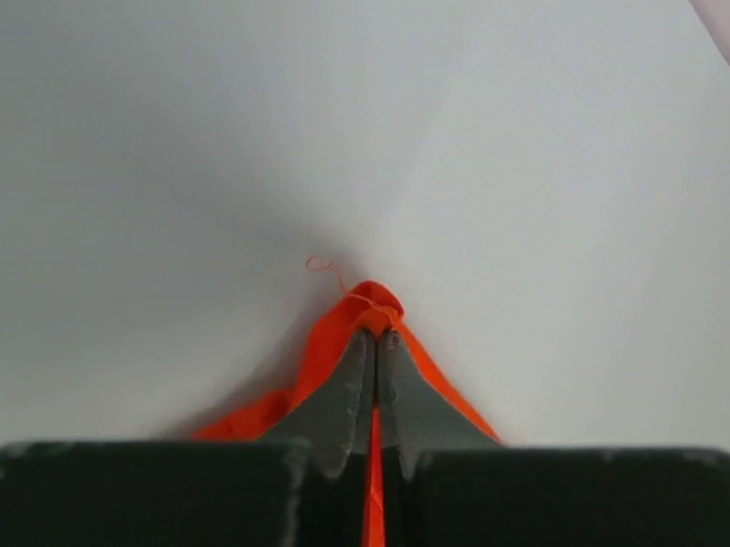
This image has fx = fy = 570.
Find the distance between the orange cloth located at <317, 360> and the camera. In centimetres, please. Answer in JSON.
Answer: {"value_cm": 15.5}
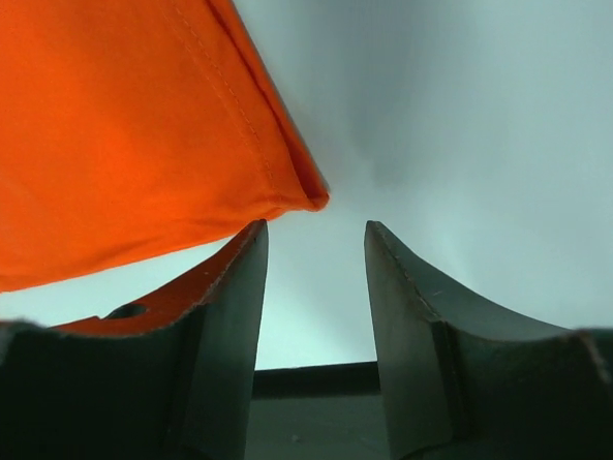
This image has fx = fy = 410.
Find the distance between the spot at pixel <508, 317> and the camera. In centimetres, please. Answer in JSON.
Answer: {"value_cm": 7.1}
